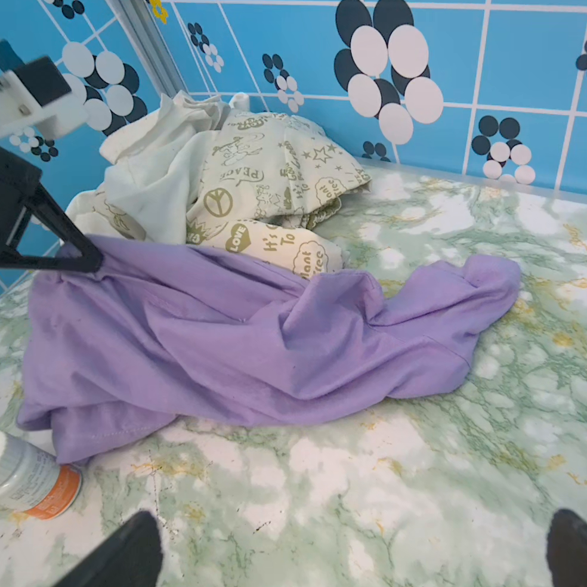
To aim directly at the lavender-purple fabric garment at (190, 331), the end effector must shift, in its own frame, down.
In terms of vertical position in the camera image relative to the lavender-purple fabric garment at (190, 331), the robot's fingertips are further down.
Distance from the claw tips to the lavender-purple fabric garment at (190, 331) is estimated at 27.2 centimeters.
